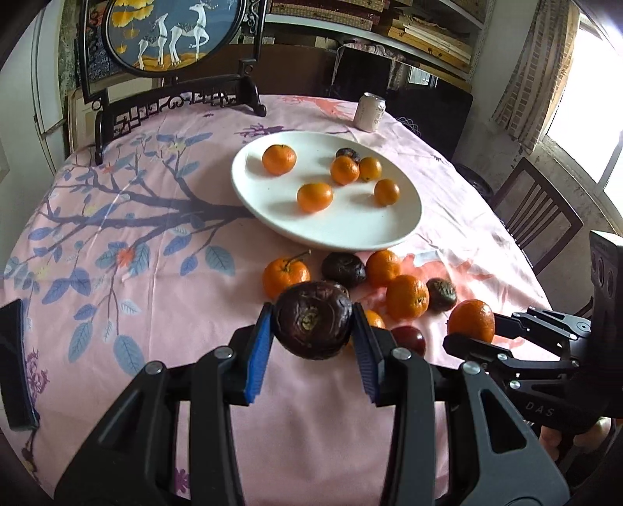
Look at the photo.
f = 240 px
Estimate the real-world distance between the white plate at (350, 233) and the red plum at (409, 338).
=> around 140 mm
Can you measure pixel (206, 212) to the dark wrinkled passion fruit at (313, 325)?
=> around 212 mm
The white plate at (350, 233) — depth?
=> around 274 mm
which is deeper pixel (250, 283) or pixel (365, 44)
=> pixel (365, 44)
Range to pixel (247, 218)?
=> around 267 mm
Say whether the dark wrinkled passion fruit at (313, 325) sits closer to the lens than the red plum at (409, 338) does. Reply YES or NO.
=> YES
